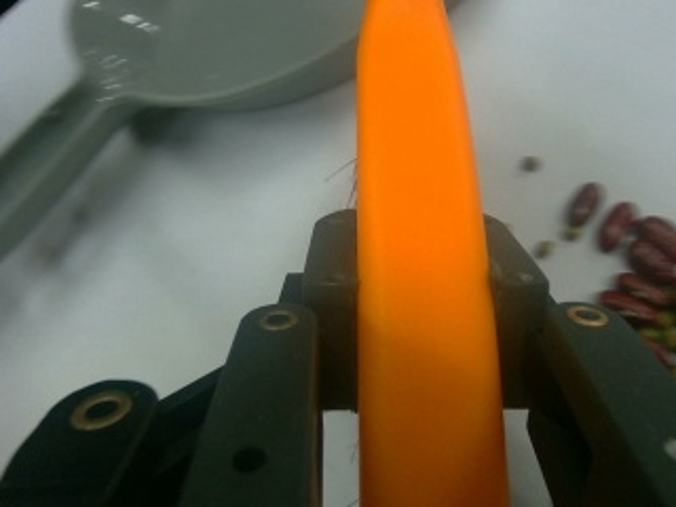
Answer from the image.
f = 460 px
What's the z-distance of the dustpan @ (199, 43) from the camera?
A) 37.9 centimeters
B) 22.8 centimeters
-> B)
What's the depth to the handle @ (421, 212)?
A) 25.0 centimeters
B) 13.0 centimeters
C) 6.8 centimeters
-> C)
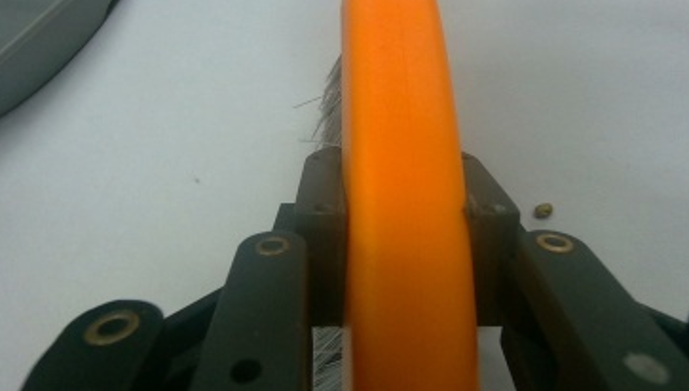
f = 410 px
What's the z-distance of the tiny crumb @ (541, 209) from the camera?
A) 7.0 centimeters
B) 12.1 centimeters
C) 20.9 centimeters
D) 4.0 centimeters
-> B)
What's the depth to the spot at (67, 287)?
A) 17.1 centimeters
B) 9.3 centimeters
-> A)
